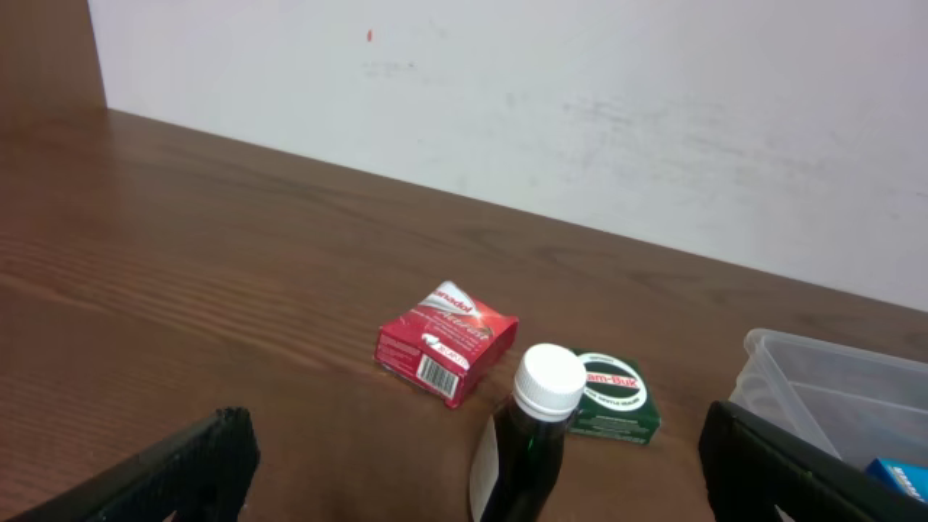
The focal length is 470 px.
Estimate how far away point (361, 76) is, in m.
0.567
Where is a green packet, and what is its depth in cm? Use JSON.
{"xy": [616, 411], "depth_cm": 31.5}
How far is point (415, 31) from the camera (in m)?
0.533
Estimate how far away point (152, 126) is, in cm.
61.2
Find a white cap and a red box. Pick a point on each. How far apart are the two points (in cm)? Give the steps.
White cap: at (553, 371), depth ≈ 20.4 cm
Red box: at (442, 342), depth ≈ 31.8 cm
Offset across the image ≈ 5.4 cm
Depth offset = 31.8 − 20.4 = 11.4 cm
Distance = √(offset across the image² + depth offset²) = √(5.4² + 11.4²) = 12.6 cm
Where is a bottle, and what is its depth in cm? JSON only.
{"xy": [519, 450], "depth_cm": 21.4}
